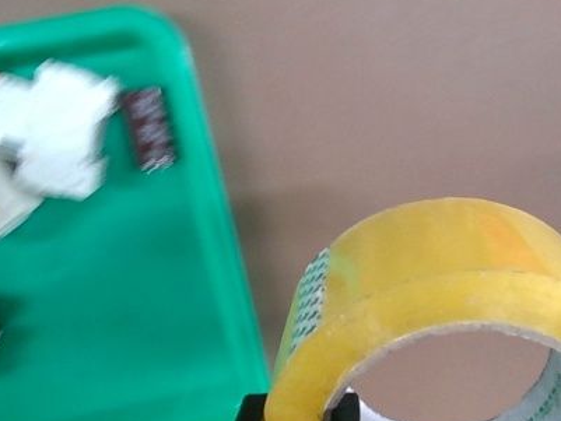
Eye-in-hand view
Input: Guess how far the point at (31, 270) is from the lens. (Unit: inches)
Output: approximately 16.0 in
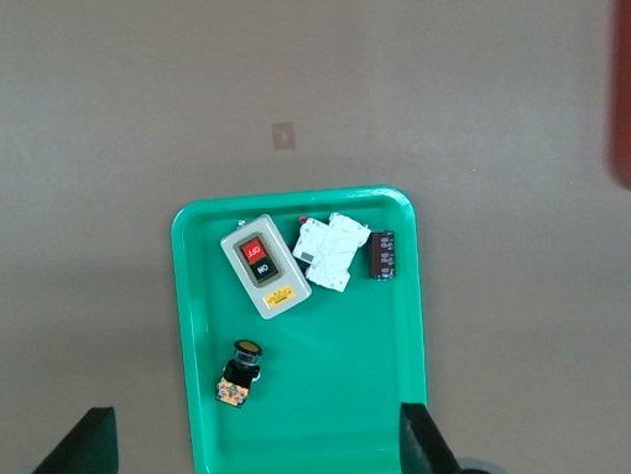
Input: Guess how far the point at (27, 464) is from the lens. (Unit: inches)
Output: approximately 21.8 in
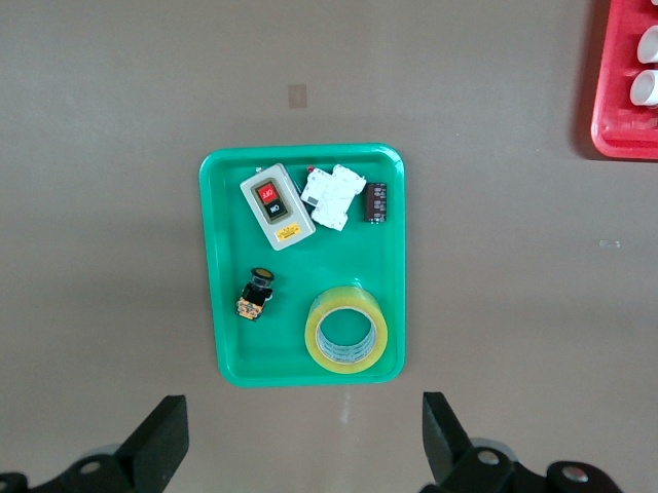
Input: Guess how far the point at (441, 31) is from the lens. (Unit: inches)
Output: approximately 19.6 in
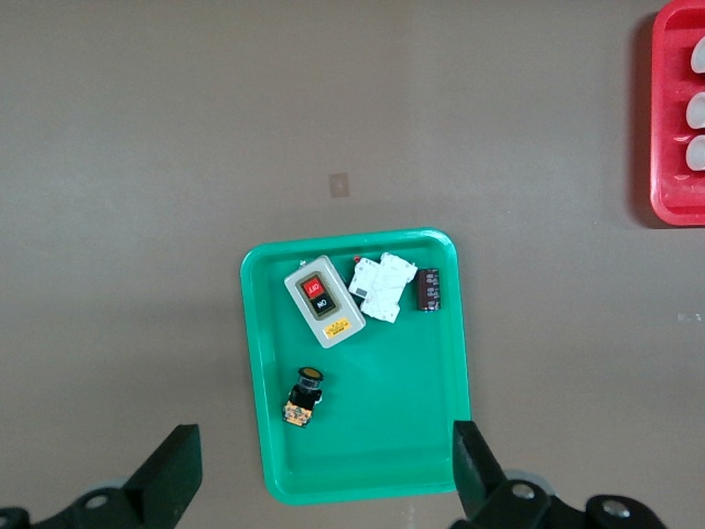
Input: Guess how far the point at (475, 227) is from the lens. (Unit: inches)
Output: approximately 21.1 in
